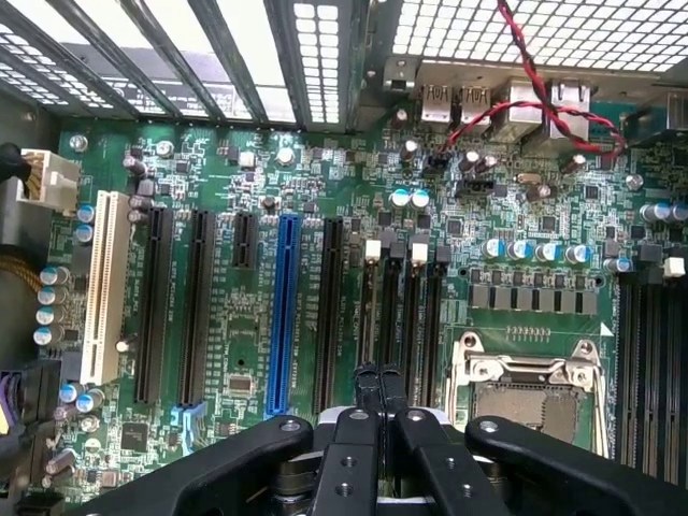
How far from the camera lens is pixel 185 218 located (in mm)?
201

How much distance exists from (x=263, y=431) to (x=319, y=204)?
124 millimetres

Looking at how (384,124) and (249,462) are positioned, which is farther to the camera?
(384,124)

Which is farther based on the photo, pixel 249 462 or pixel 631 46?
pixel 631 46

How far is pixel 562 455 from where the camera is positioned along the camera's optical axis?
89mm

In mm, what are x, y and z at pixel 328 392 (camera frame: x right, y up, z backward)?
(-7, -60, -194)

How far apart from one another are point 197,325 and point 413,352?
0.101 metres

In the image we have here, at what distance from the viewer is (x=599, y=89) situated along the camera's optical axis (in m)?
0.183

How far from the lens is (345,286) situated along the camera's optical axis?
201 millimetres

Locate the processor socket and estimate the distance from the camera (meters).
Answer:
(527, 392), 0.198 meters

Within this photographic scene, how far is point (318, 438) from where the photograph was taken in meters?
0.108

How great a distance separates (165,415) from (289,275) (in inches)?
3.51

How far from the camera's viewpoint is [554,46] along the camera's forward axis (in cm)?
15.6

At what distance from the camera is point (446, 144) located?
0.576 feet

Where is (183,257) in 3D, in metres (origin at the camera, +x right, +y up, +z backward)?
(-0.076, 0.003, -0.201)

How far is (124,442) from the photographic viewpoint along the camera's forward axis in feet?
0.644

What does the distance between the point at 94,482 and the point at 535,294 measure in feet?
0.735

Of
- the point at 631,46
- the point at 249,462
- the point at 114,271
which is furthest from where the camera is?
the point at 114,271
